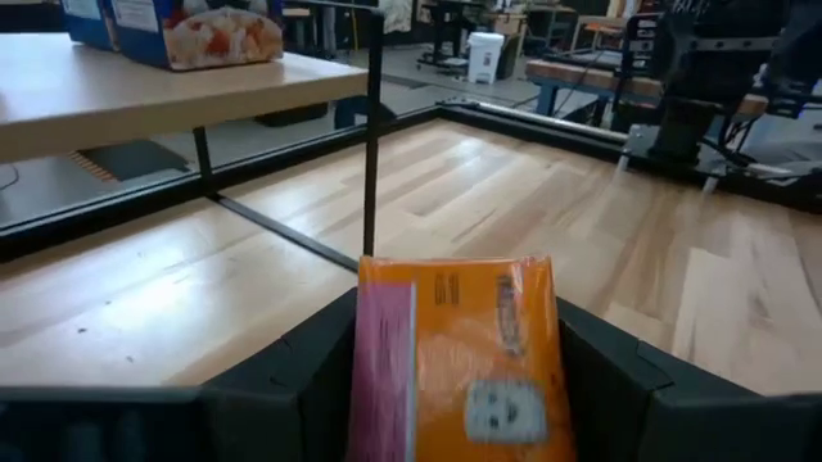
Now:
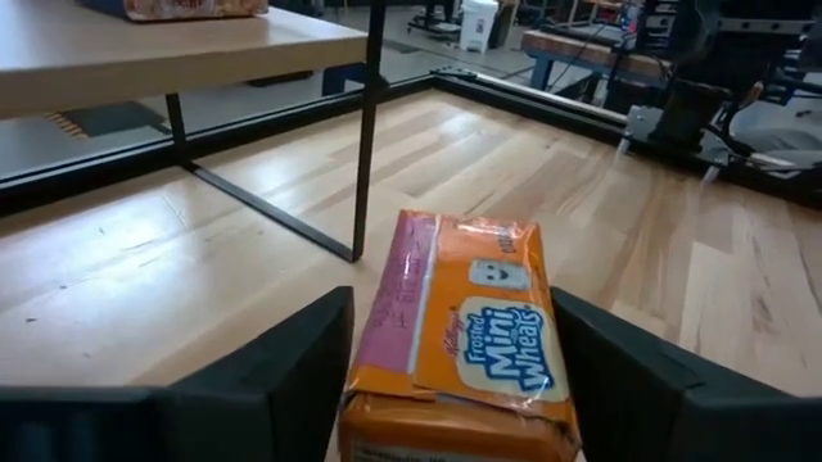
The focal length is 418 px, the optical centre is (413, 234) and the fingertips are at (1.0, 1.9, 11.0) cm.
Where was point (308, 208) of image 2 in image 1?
[323, 229]
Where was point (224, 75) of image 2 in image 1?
[243, 111]
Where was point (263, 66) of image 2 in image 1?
[277, 102]
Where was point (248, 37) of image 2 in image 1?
[266, 79]
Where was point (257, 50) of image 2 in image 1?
[273, 89]
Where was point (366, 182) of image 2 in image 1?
[373, 203]
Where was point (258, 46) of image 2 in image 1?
[274, 86]
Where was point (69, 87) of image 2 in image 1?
[113, 127]
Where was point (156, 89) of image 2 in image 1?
[183, 125]
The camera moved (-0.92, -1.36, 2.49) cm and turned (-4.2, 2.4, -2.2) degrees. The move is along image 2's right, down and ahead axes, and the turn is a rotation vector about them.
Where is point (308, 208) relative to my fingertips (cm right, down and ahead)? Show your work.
Match in image 1: (323, 229)
Lens distortion: small
Without the rotation = (323, 229) rotated by (4.2, -2.4, 2.2) degrees = (305, 194)
Parallax in y = 194 - 208 = -14 px
Pixels from centre = 194 - 234 = -40 px
Depth = (focal length * move down - pixels from centre * move ahead) / parallax = (418 * (-1.36) - (-40) * 2.49) / (-14) = (-568.48 - (-99.6)) / (-14) = -468.88 / (-14) = 33.5 cm
Right of the camera = (x - centre x) * depth / focal length = (308 - 413) * 33.5 / 418 = -8.4 cm
Down from the camera = (y - centre y) * depth / focal length = (208 - 234) * 33.5 / 418 = -2.1 cm
From the fingertips = (right, down, depth) - fingertips = (-8.4, -2.1, 33.5) - (1.0, 1.9, 11.0) = (-9.4, -4.0, 22.5) cm
Between the fingers? no
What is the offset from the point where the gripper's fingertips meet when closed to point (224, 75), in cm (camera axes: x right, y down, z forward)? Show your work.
Match in image 1: (243, 111)
Lens distortion: small
Without the rotation = (243, 111) rotated by (4.2, -2.4, 2.2) degrees = (223, 67)
Parallax in y = 67 - 75 = -8 px, too small to triangulate
Estimated depth: about 15.0 cm
Right of the camera: about -6.9 cm
Down from the camera: about -5.8 cm
From the fingertips = (right, down, depth) - fingertips = (-6.9, -5.8, 15.0) - (1.0, 1.9, 11.0) = (-7.9, -7.7, 4.0) cm
Between the fingers? no
